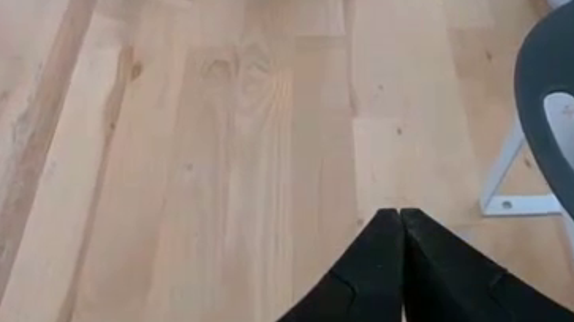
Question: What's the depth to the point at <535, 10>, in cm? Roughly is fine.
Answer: Roughly 46 centimeters.

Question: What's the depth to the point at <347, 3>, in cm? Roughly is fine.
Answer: Roughly 48 centimeters.

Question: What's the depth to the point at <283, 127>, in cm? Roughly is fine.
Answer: Roughly 41 centimeters.

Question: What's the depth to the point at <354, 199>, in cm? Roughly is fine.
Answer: Roughly 37 centimeters.

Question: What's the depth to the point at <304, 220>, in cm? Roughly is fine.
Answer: Roughly 37 centimeters.

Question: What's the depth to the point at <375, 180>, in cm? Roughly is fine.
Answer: Roughly 38 centimeters.

